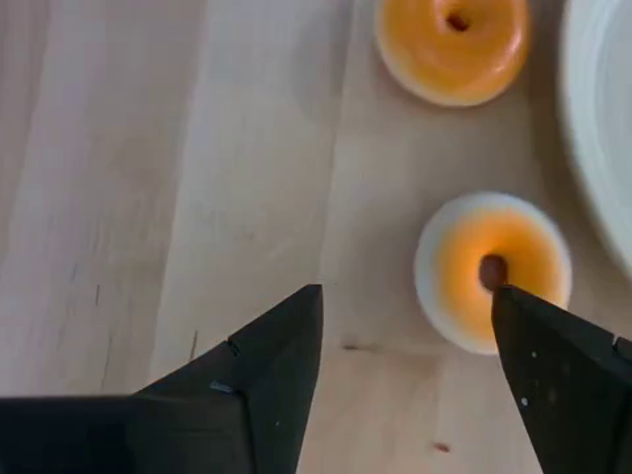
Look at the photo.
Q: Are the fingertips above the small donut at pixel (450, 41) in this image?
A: no
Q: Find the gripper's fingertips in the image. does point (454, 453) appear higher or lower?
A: lower
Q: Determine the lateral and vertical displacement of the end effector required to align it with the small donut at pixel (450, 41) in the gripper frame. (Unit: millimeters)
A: right by 12, up by 65
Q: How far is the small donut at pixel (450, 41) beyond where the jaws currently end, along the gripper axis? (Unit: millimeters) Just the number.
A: 49
